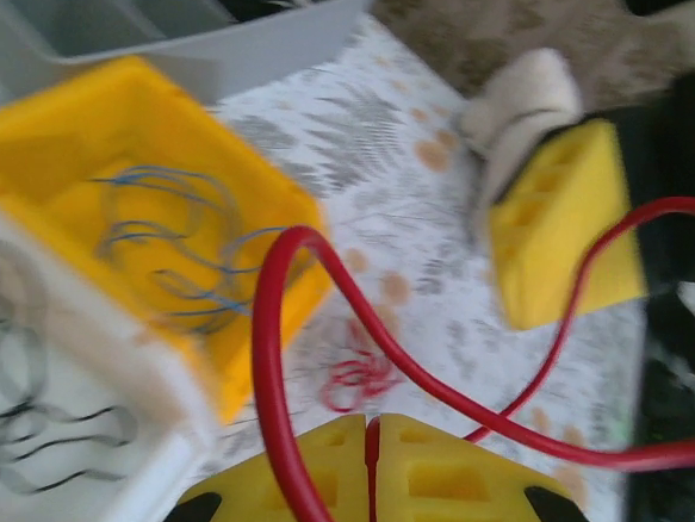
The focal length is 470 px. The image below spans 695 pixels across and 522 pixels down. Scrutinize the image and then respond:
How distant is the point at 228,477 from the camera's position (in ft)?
0.225

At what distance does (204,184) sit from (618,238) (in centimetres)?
24.7

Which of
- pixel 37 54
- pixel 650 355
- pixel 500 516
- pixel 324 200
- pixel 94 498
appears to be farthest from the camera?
pixel 650 355

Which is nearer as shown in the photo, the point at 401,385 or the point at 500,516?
the point at 500,516

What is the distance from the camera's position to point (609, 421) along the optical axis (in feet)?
1.351

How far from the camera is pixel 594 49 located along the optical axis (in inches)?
20.54

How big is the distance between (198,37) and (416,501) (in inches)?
12.45

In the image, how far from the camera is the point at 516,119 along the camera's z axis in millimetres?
458

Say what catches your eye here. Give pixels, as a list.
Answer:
- red wire (267, 340)

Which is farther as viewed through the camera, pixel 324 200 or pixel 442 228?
pixel 442 228

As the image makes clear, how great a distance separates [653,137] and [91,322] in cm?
22.1

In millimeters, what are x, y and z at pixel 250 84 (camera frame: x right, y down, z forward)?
(-83, -153, 406)

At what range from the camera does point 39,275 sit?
19.4 centimetres

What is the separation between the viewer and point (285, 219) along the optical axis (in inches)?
11.37

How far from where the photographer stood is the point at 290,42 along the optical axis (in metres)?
0.394

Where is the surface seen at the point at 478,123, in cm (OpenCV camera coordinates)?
(14.0, -14.7, 49.4)

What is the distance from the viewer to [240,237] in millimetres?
319

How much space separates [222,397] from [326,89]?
0.332 m
